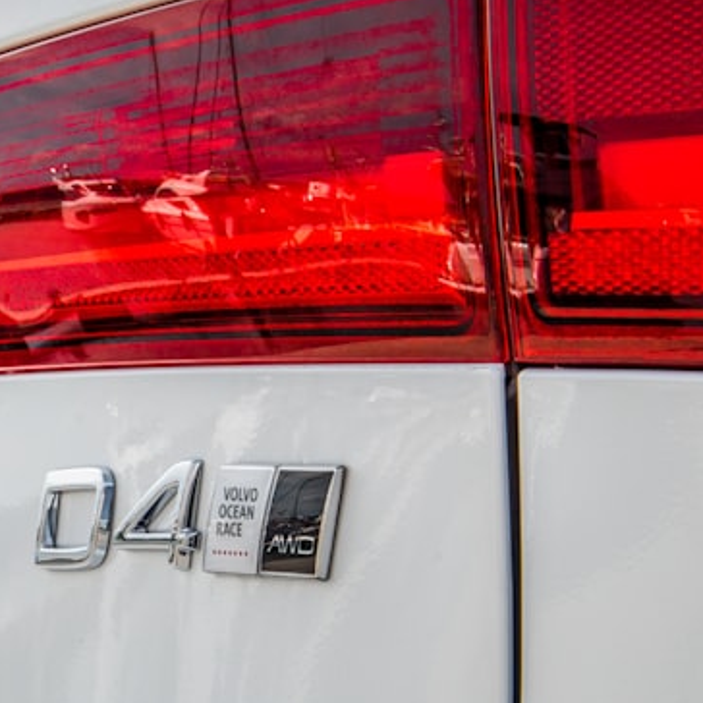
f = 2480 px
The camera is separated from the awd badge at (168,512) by 98.5 centimetres.
